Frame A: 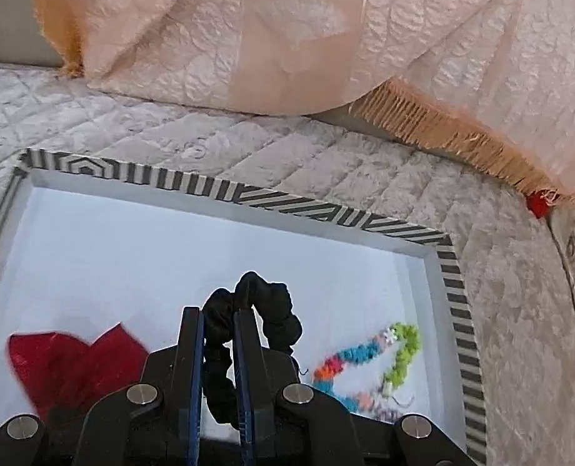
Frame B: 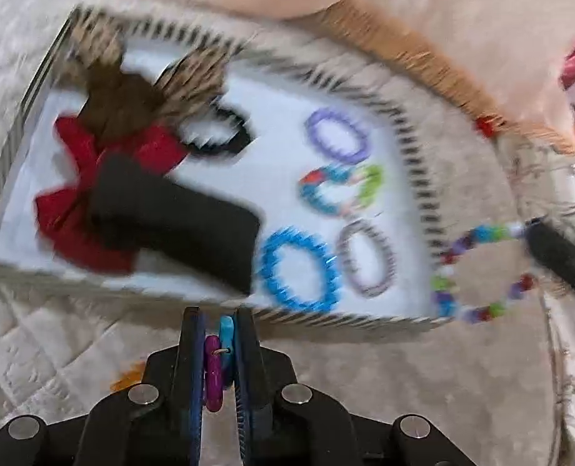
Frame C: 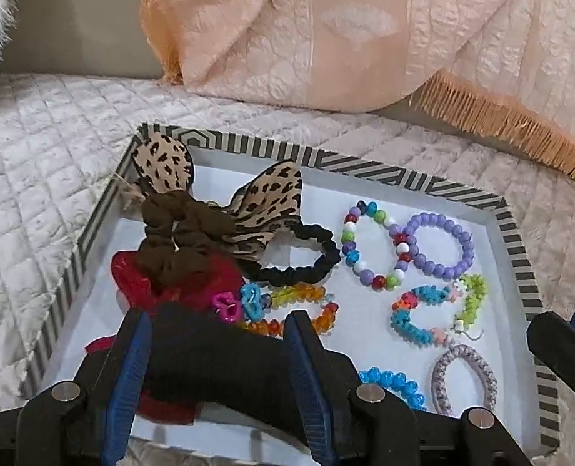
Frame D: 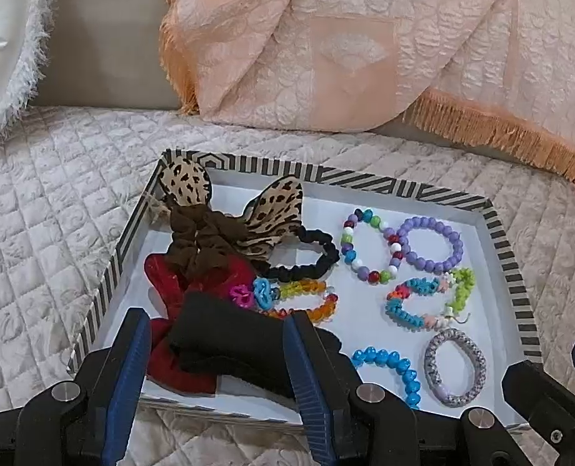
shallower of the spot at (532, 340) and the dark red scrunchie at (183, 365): The dark red scrunchie at (183, 365).
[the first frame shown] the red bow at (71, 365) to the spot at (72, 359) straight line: 0.3 centimetres.
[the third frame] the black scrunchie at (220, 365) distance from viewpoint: 17.7 centimetres.
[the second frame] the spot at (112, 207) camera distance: 17.6 centimetres.
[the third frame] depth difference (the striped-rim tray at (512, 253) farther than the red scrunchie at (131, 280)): 9.1 centimetres.
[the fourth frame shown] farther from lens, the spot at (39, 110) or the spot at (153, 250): The spot at (39, 110).
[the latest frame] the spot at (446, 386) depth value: 25.4 centimetres.
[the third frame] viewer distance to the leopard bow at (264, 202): 25.7 centimetres.
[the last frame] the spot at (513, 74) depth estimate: 38.7 centimetres.
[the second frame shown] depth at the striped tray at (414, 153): 35.9 centimetres.
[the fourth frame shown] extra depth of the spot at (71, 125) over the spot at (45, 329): 18.9 centimetres.
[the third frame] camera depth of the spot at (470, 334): 26.3 centimetres.
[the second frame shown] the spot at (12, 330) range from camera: 16.2 centimetres.
